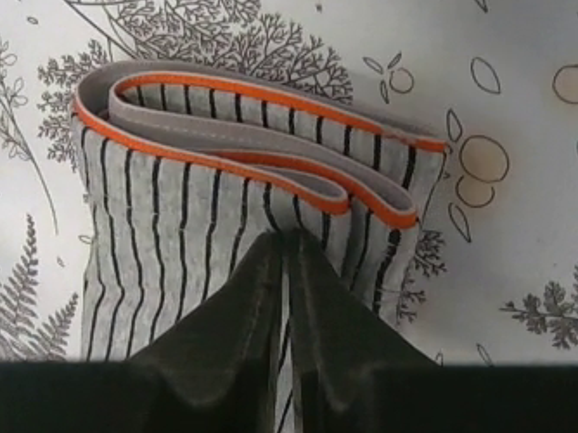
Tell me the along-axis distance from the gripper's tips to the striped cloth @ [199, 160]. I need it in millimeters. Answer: 14
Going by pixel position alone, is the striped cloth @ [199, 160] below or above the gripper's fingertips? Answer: Above
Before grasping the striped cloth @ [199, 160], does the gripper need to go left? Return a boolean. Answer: True
